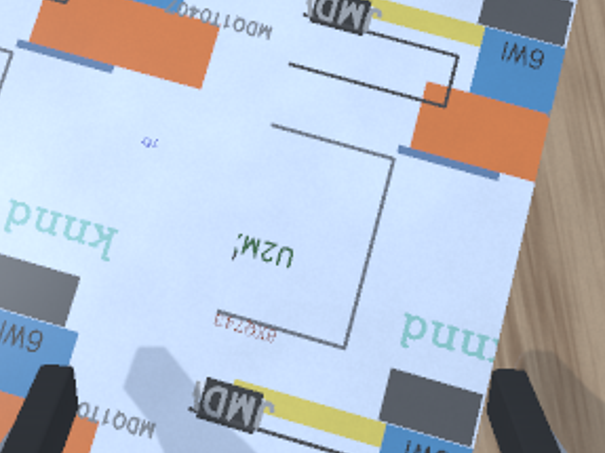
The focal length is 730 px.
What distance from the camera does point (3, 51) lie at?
0.168 meters

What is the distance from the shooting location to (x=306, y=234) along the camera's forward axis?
16.9 centimetres

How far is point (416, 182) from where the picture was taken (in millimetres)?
169

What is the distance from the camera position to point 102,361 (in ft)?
0.549

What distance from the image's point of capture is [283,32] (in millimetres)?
169

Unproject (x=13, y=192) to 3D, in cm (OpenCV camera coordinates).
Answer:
(-6.7, -0.8, 16.7)

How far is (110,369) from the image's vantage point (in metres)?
0.167

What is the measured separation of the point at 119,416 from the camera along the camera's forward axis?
16.7 cm

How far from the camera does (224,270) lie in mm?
168

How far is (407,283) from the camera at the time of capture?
169 mm
